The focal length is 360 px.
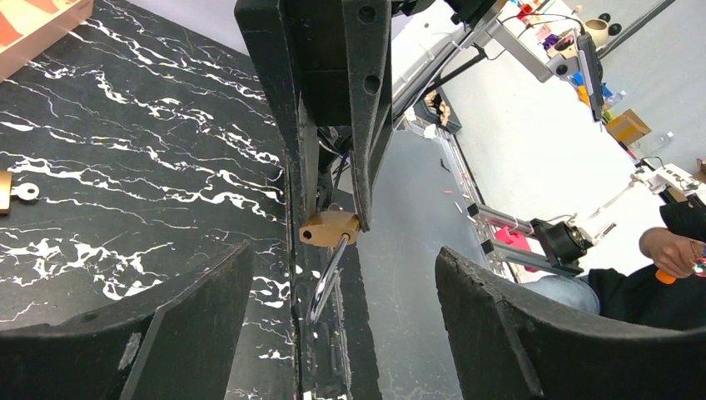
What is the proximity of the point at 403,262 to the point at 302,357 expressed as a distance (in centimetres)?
27.8

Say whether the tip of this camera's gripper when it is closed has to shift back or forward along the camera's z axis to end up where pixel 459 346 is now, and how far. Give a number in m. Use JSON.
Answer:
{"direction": "back", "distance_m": 0.036}

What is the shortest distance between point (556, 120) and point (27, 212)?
2724 millimetres

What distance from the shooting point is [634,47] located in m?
2.228

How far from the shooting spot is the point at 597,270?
38.14 inches

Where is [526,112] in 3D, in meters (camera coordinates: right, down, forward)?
(1.303, -0.655, 2.586)

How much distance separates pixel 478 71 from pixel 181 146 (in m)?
3.025

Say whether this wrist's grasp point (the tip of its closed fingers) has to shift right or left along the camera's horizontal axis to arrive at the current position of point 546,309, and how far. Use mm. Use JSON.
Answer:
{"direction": "right", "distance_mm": 46}

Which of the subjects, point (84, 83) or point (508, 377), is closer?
point (508, 377)

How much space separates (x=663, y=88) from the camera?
2.041m

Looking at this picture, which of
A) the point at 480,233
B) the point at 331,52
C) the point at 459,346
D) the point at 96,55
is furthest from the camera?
the point at 480,233

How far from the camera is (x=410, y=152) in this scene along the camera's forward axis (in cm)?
91.5

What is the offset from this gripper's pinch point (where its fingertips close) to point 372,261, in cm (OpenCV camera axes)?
(4.7, 8.1, 46.9)

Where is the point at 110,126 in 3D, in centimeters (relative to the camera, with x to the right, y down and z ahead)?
(-31.5, -10.3, 47.5)

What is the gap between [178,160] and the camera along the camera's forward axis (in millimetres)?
507

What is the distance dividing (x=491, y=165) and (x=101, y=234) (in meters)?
2.722

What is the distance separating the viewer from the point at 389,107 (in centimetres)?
22.5

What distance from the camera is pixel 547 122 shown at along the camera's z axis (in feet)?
8.021

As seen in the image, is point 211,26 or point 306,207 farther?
point 211,26

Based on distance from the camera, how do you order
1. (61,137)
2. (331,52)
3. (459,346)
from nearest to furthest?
(459,346) → (331,52) → (61,137)

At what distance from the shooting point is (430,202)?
33.03 inches

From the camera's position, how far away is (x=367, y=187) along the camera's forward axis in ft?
0.669

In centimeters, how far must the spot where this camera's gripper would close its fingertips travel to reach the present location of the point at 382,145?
10.4

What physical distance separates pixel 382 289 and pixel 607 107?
7.971 feet

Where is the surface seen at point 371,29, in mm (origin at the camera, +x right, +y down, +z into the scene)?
(12, -81, 167)

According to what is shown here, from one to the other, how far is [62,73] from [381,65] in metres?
0.510

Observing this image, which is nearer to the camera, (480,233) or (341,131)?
(341,131)
